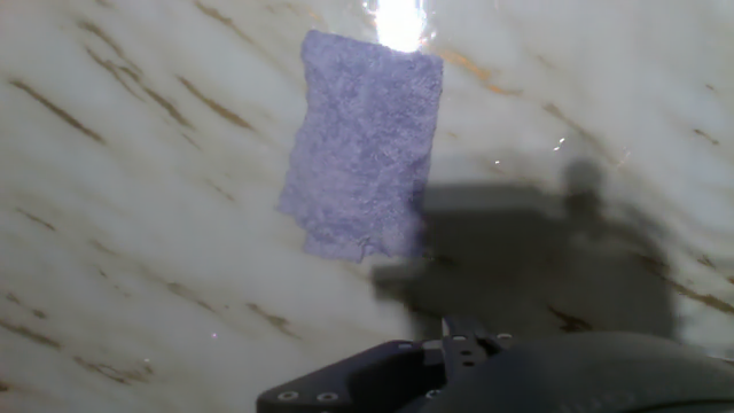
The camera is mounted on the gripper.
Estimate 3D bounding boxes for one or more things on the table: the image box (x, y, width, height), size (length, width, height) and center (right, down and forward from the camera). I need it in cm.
purple cloth: [279, 31, 164, 231]; [17.0, 11.3, 4.0]; [-0.7, -3.6, 39.8] cm

